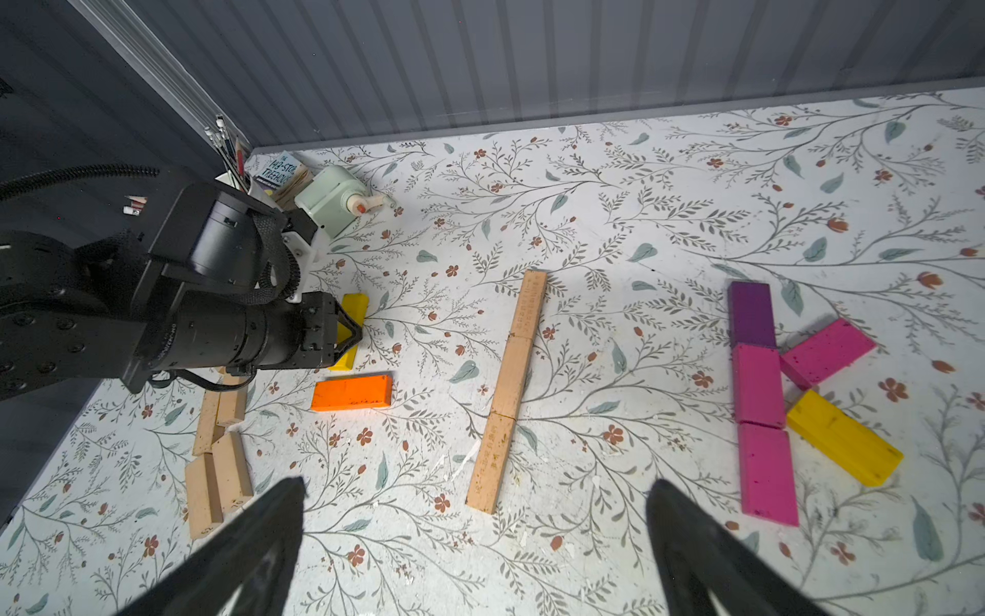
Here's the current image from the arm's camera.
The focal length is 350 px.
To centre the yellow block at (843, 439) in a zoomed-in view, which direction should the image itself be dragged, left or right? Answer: Left.
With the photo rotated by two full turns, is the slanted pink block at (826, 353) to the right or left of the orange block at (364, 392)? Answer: Right.
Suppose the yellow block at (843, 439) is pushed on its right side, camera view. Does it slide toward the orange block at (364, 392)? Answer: Yes.
